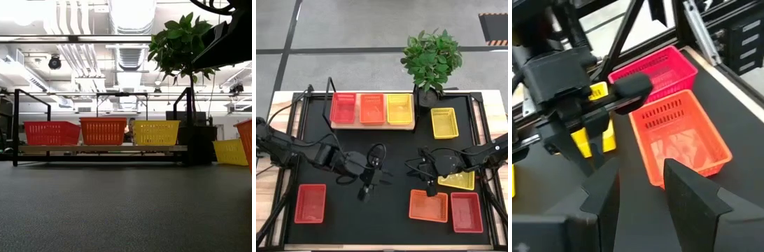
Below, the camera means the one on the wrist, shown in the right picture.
**Is it a move to the right to line the TCP up with the orange basket at pixel (x=679, y=136)? Return a boolean.**
true

**would 70 centimetres of forward travel leave the gripper short of the orange basket at pixel (x=679, y=136)
Return a boolean.**
false

